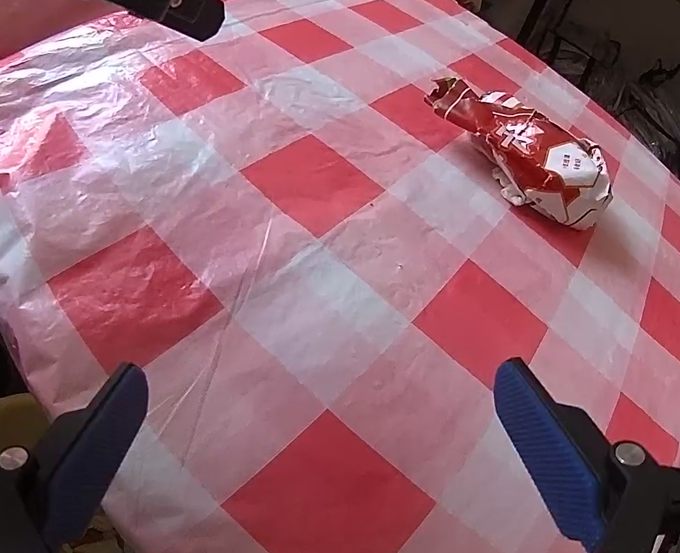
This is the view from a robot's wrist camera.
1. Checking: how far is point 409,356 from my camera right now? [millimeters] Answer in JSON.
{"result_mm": 179}
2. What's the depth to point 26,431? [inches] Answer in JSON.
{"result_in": 10.9}
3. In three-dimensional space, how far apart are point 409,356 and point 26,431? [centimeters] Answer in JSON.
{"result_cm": 32.0}
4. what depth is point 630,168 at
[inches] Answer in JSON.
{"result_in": 12.5}
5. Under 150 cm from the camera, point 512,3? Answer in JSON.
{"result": true}
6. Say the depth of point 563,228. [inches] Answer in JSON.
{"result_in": 9.9}
